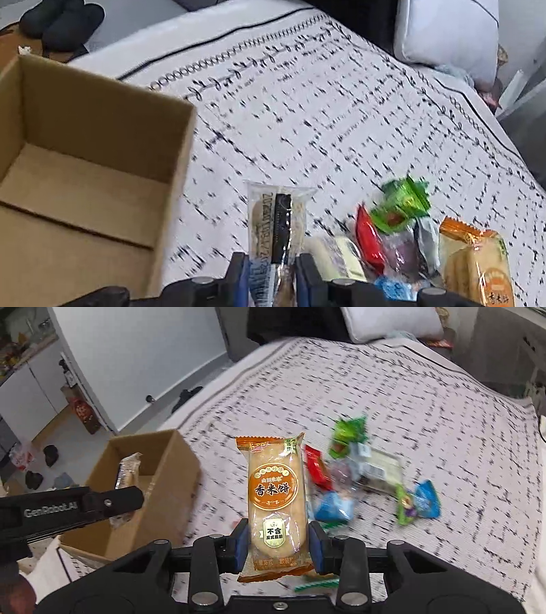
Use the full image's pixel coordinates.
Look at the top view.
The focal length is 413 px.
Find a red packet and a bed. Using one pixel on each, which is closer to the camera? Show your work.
Red packet: at (369, 241), depth ~ 36.4 cm
Bed: at (333, 84), depth ~ 55.3 cm
Depths: 36.4 < 55.3
Closer to the camera: red packet
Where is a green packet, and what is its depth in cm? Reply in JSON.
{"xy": [405, 203], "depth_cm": 38.9}
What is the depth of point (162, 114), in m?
0.301
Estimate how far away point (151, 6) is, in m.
1.401
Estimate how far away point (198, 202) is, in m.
0.361
